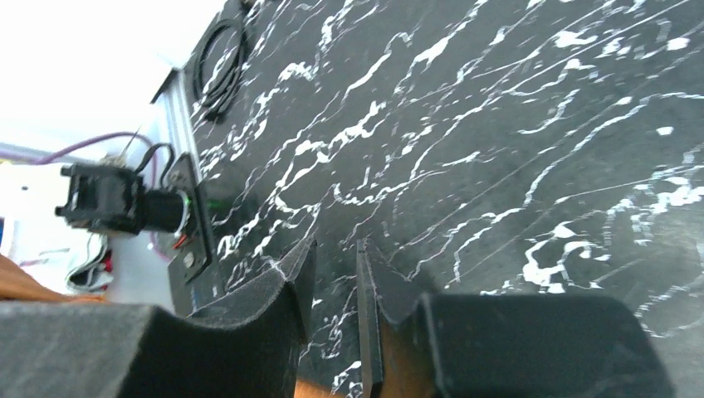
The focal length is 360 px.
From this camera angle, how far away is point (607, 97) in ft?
0.692

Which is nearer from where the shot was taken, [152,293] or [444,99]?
[444,99]

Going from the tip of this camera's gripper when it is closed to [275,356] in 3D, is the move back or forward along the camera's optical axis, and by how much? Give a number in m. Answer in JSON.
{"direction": "back", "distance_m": 0.080}

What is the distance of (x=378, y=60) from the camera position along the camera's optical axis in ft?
1.093

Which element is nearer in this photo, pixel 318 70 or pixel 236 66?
pixel 318 70

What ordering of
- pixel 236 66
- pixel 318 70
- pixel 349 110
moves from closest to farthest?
pixel 349 110, pixel 318 70, pixel 236 66

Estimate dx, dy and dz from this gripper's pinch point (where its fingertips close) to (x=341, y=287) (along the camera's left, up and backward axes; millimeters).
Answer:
(2, -57, -170)

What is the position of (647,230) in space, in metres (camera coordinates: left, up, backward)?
(-0.157, -0.015, -0.190)

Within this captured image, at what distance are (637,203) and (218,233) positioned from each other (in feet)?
1.408

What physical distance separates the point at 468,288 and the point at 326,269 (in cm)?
13.6

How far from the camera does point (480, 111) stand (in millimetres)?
261

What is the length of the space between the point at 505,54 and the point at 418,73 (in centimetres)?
7.1

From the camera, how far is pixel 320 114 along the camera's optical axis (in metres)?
0.373

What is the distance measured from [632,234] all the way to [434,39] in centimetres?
20.3

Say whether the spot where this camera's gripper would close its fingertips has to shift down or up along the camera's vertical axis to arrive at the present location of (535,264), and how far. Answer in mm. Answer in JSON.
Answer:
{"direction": "down", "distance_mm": 21}

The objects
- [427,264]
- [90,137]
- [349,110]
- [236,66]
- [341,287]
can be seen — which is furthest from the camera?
[90,137]

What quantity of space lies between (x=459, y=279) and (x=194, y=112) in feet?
1.632

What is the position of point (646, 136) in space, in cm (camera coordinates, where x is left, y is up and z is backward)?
(-16.2, 3.7, -19.6)

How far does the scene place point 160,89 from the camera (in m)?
0.682

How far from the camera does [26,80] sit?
1.841 ft

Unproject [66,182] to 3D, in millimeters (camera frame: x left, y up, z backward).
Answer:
(320, 23, -398)

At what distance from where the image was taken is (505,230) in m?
0.237

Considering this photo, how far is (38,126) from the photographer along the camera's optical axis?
24.87 inches

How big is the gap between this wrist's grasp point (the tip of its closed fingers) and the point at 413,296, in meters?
0.069

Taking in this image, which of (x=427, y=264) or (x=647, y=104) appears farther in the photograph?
(x=427, y=264)

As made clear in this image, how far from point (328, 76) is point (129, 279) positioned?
529 millimetres

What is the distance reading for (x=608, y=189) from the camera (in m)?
0.204
